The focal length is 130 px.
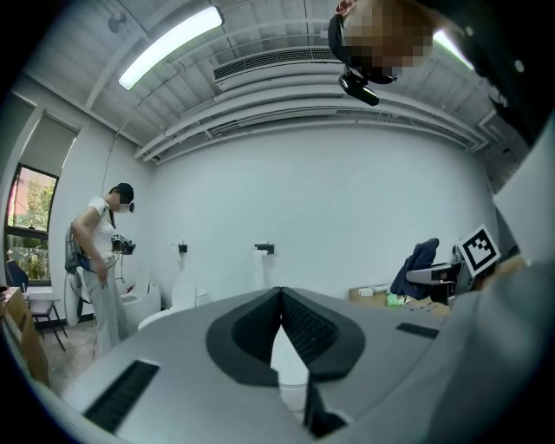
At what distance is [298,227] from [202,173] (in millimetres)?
1412

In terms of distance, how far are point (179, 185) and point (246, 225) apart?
1.27m

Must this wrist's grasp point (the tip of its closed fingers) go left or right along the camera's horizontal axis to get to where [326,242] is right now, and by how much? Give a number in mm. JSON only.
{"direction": "right", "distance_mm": 443}

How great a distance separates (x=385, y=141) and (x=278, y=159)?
1340mm

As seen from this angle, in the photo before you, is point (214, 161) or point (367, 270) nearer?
point (367, 270)

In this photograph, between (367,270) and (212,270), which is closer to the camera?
(367,270)

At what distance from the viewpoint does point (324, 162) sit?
4.144 feet

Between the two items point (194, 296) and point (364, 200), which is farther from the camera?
point (364, 200)

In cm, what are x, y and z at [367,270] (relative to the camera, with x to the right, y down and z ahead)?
(84.5, 44.2, 106.1)

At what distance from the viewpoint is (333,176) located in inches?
48.45

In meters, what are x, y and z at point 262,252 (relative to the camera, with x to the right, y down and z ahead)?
(-0.140, 0.258, 1.161)

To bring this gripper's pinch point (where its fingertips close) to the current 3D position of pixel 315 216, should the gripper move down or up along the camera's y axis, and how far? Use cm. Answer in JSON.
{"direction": "up", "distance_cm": 12.9}

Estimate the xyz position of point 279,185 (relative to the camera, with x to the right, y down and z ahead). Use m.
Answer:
(0.019, -0.404, 1.315)

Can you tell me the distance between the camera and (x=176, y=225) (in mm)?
1501

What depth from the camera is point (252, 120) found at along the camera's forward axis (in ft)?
4.38

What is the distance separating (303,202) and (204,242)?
3.893 feet

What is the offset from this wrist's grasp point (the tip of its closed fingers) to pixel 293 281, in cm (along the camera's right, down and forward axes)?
(14.0, 48.5, 106.1)

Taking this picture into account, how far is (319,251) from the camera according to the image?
45.89 inches

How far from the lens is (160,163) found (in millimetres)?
1716

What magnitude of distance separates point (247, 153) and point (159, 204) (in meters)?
1.60

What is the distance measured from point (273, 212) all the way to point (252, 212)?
219mm

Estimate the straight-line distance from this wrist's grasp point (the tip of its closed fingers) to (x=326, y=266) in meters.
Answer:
1.17

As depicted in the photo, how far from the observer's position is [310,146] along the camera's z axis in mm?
1314

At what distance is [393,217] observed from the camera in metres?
1.07

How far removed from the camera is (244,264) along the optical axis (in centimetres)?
127.1

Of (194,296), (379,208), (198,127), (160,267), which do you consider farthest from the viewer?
(160,267)

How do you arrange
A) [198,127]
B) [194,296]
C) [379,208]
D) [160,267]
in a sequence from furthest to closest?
[160,267] → [198,127] → [379,208] → [194,296]
